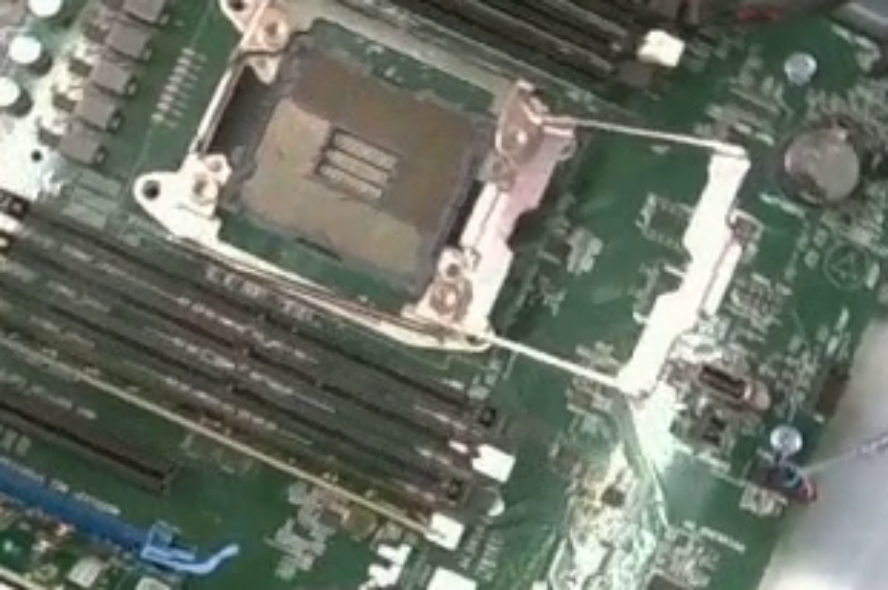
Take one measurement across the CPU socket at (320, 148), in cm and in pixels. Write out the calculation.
Actual span: about 8.4 cm
Opposite edges: (213, 103), (512, 229)
Apparent span = sqrt((512 - 213)^2 + (229 - 103)^2) = 324 px
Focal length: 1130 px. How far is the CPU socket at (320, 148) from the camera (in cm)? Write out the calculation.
Depth = focal length * actual span / apparent span = 1130 * 8.4 / 324 = 29.3 cm
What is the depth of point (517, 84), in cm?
29.9
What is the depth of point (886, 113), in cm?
30.4
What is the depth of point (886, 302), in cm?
30.4
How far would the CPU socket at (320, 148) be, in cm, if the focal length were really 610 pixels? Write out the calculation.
Depth = focal length * actual span / apparent span = 610 * 8.4 / 324 = 15.8 cm
